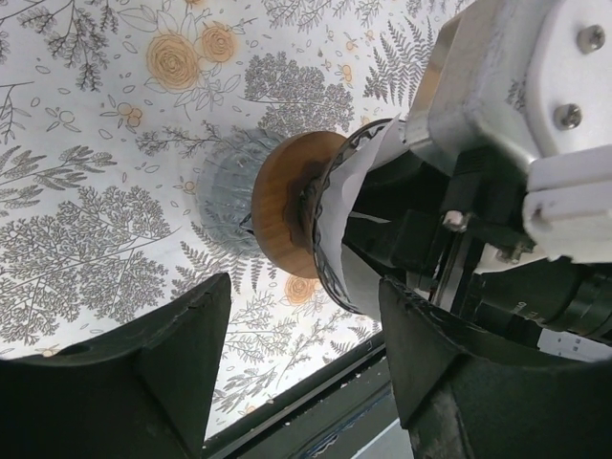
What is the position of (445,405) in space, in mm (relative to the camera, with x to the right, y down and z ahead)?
(29, 36, 78)

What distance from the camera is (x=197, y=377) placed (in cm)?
10.5

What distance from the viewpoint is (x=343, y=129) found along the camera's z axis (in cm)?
39.3

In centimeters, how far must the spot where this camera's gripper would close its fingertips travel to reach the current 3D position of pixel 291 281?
24.0

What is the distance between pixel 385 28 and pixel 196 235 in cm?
30.3

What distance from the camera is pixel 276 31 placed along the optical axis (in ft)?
1.067

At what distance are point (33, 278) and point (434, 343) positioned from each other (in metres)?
0.268

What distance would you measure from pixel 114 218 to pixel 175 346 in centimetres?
21.7

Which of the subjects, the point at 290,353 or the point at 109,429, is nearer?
the point at 109,429

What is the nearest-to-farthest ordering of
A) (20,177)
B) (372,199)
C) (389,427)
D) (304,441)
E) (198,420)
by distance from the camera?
(198,420)
(372,199)
(20,177)
(304,441)
(389,427)

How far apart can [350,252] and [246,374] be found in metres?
0.234

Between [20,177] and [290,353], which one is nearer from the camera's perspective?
[20,177]

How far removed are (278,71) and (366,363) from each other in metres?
0.372

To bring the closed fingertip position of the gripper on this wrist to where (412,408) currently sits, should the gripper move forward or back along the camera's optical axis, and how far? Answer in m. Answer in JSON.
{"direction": "back", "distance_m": 0.048}

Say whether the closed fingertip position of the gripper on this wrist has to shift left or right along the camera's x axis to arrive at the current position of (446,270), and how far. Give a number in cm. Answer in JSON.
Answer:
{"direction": "right", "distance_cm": 5.2}

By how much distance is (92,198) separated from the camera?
260mm

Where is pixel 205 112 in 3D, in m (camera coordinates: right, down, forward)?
(-0.082, -0.097, 0.299)

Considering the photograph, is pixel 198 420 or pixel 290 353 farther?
pixel 290 353

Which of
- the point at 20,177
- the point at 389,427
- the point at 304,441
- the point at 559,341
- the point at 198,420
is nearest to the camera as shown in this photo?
the point at 198,420

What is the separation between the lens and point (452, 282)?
0.132m

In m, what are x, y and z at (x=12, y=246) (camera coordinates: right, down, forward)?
(-0.189, 0.009, 0.237)

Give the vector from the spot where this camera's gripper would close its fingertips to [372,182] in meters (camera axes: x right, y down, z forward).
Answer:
(0.036, -0.046, 0.044)

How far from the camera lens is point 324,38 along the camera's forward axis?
0.358 m

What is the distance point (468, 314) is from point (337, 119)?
0.959 feet

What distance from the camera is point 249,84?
0.318m

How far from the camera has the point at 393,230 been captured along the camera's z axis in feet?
0.519

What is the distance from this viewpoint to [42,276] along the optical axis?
0.250m
